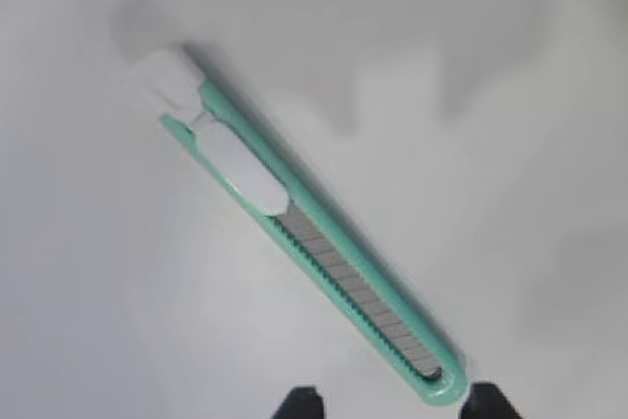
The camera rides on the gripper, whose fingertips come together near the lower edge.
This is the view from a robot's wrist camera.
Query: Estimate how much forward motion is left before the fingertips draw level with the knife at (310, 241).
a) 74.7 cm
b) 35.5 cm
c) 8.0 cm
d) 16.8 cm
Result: c) 8.0 cm
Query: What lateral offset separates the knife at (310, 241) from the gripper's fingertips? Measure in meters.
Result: 0.019 m to the left.
